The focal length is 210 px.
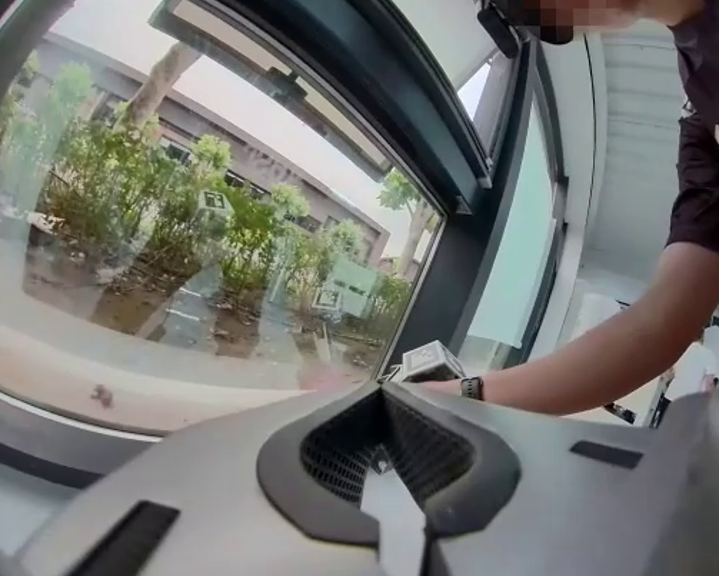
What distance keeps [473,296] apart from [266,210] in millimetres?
401

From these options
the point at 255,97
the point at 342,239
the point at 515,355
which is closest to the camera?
the point at 255,97

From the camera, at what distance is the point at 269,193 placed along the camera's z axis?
0.883 feet

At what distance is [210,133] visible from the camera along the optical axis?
203 millimetres

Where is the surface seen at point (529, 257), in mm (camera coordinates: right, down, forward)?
(1099, -188, 1150)

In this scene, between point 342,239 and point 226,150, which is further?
point 342,239

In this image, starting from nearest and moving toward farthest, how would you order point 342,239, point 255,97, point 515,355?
1. point 255,97
2. point 342,239
3. point 515,355

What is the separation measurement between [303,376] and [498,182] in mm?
569

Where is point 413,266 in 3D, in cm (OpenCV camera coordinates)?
(12.0, -4.7, 46.4)

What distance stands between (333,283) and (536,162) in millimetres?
1349

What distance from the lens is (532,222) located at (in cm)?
102.9

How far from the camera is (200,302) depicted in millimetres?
263

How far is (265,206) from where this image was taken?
0.272 m

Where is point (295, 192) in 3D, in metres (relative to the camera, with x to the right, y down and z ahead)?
(-0.093, -0.135, 0.286)

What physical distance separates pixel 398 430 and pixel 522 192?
3.795 ft

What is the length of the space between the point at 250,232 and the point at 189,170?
0.363ft

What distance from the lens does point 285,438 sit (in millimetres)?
61

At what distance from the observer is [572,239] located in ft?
5.981

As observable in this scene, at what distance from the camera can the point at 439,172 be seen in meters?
0.332

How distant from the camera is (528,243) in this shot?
1055mm

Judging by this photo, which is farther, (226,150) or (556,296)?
(556,296)

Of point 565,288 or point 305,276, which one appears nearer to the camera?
point 305,276

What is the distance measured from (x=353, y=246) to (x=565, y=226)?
3.005 metres
